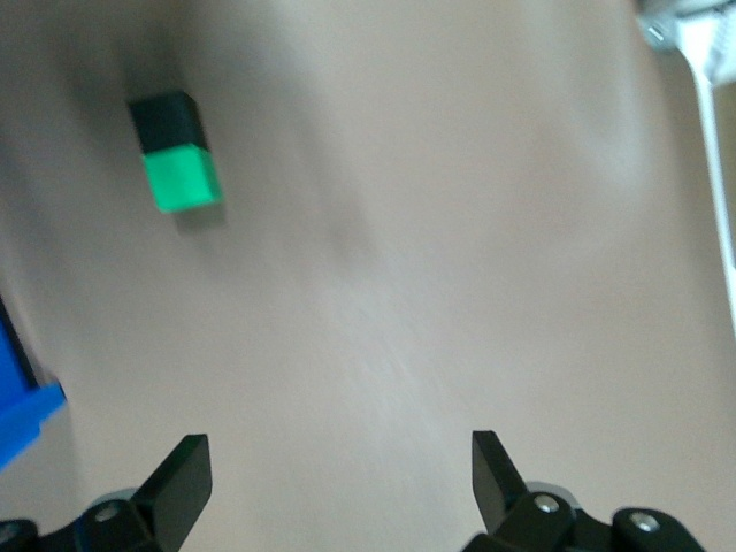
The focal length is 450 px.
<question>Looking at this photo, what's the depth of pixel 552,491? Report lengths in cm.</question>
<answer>38.2</answer>
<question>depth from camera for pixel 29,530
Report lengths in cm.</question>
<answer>9.8</answer>
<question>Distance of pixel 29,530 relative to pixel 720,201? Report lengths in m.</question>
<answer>0.460</answer>
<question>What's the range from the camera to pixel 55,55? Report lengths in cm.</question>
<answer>29.7</answer>
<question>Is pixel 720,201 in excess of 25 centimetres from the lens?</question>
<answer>Yes</answer>
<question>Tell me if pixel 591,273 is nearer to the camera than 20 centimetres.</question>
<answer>No</answer>
